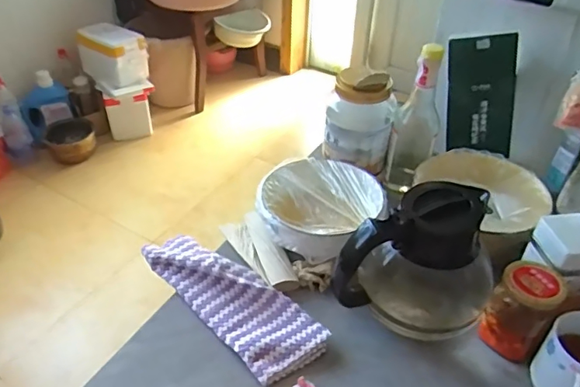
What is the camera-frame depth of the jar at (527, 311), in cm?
59.0
